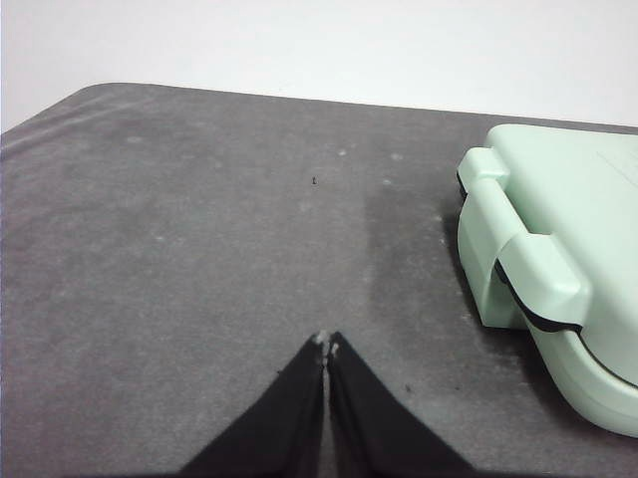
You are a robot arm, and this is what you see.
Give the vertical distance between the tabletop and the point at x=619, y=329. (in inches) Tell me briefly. It's 3.0 inches up.
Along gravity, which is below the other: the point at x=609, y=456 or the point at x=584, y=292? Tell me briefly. The point at x=609, y=456 is lower.
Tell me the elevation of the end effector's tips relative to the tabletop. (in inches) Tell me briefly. I'd estimate 4.5 inches.
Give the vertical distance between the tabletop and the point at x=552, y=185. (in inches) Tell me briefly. It's 3.5 inches up.
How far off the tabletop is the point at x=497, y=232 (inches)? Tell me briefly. It's 2.7 inches up.
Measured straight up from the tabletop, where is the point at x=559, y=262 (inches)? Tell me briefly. It's 3.2 inches up.
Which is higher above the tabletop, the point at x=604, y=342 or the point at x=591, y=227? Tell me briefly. It's the point at x=591, y=227.
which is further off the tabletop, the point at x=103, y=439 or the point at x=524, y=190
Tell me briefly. It's the point at x=524, y=190.
